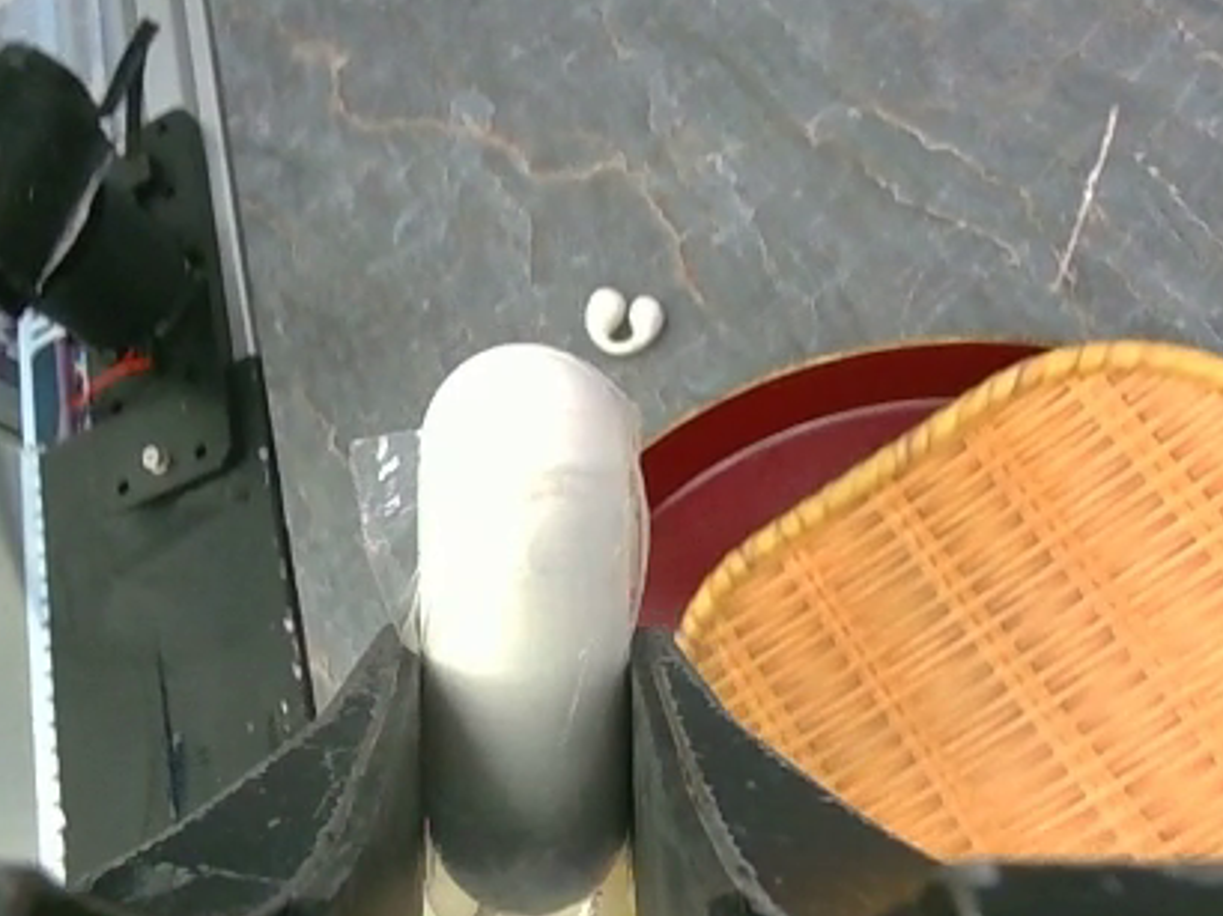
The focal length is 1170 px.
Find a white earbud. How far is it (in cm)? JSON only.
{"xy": [604, 317], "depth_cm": 42.3}
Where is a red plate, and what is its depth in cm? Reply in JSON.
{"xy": [765, 449], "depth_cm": 38.6}
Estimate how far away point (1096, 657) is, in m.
0.319
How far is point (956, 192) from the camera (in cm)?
39.6
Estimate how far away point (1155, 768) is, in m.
0.306
